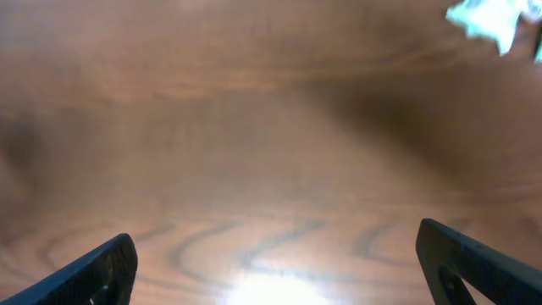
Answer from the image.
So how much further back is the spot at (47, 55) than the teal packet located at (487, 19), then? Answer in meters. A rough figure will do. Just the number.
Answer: 0.16
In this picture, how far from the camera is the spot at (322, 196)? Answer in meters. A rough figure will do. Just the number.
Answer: 0.34
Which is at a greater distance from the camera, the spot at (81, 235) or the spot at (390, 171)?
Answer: spot at (81, 235)
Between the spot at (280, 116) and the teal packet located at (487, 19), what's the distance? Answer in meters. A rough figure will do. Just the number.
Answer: 0.26
